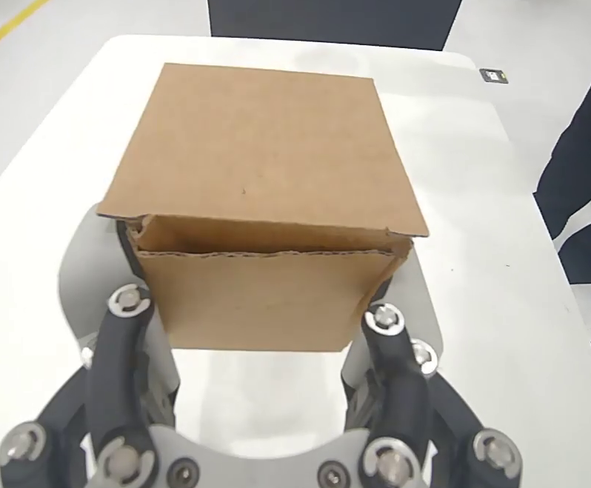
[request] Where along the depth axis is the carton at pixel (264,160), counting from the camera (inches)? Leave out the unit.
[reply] 3.9
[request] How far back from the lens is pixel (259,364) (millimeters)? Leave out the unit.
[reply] 275
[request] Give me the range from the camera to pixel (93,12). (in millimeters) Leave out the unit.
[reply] 2032
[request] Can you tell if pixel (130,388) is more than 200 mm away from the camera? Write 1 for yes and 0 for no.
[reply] 0
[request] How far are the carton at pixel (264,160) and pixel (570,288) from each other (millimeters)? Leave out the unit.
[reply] 350
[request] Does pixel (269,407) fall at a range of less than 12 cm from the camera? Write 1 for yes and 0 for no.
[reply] 0
